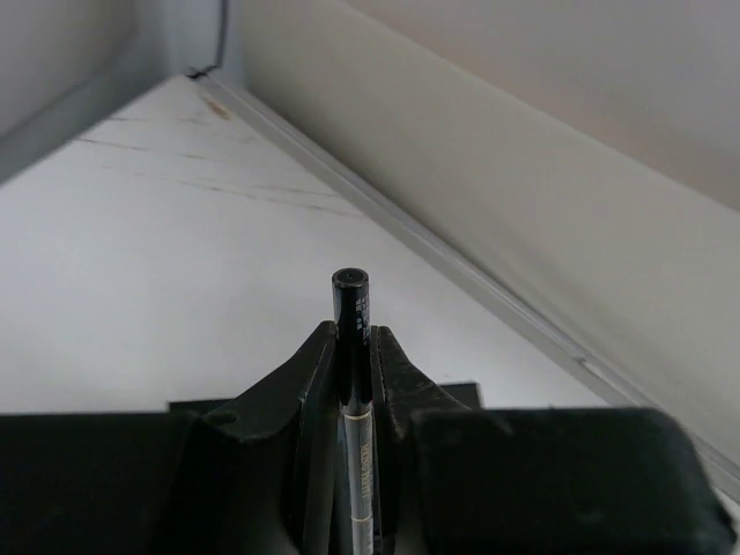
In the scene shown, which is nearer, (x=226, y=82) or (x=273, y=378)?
(x=273, y=378)

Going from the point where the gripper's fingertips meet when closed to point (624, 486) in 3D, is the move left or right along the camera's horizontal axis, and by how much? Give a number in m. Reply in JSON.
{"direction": "right", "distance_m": 0.023}

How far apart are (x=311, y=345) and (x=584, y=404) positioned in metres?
0.446

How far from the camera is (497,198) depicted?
42.9cm

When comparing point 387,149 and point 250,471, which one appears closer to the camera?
point 250,471

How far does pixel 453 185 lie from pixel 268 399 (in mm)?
395

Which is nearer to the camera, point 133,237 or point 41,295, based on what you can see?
point 41,295

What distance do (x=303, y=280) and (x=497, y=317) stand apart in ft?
0.697

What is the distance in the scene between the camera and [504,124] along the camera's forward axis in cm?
36.9

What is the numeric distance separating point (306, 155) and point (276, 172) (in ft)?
0.143

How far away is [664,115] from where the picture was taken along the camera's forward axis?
12.09 inches

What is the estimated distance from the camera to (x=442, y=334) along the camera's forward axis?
1.487 feet

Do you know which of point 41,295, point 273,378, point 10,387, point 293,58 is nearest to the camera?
point 273,378

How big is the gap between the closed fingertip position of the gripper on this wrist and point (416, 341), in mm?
298

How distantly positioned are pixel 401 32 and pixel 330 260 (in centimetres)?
20.8

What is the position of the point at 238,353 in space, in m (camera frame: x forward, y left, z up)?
(0.380, 0.113, -0.058)

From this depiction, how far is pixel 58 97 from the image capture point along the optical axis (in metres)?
0.470

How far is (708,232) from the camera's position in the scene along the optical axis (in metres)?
0.340

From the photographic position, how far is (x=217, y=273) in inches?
15.76

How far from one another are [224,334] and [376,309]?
14.2 cm

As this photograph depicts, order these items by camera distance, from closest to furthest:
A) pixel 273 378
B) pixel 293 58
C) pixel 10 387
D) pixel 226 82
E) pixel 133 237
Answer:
pixel 273 378
pixel 10 387
pixel 133 237
pixel 293 58
pixel 226 82

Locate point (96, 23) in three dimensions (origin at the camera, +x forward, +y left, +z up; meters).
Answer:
(0.459, 0.284, 0.267)

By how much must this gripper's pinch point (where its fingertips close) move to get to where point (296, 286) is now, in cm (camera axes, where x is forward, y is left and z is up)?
(27.2, 6.5, 1.4)

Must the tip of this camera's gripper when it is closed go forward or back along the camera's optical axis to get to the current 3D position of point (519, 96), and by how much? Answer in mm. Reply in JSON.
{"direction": "forward", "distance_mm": 198}

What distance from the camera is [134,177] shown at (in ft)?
1.343

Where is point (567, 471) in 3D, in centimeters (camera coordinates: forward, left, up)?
(3.1, -1.3, -1.3)

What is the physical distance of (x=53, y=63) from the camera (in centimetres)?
43.9
